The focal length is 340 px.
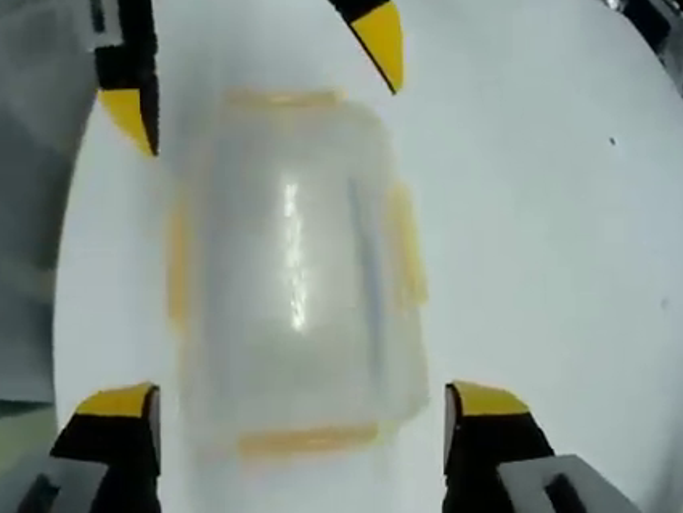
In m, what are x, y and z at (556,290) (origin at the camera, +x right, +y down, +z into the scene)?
(0.184, 0.032, 0.247)

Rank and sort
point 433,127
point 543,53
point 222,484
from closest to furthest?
point 222,484
point 433,127
point 543,53

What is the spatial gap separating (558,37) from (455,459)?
1.917 feet

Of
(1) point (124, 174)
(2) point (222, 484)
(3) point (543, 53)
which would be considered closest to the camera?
(2) point (222, 484)

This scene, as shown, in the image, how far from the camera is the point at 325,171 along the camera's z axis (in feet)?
0.799

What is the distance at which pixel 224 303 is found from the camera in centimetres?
20.8

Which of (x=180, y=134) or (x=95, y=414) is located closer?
(x=95, y=414)

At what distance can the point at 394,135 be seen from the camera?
0.857 feet

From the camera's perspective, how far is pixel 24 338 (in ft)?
0.537

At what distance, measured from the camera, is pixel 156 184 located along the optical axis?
22.2cm

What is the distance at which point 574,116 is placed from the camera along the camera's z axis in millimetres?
316

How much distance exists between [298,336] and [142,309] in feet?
0.349

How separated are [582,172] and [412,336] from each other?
262 millimetres

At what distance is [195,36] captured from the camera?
0.269 meters

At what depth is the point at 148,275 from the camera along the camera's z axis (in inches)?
8.05

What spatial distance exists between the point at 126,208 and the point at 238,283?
0.106 m

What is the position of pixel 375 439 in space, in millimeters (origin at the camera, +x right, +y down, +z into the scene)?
(25, 120, 199)

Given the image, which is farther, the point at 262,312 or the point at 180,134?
the point at 180,134

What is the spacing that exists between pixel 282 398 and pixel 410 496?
0.117m

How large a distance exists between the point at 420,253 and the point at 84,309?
24.5cm

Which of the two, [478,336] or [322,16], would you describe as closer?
[478,336]

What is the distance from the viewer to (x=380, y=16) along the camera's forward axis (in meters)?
0.110

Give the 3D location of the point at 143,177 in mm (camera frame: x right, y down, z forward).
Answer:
(-150, -58, 222)
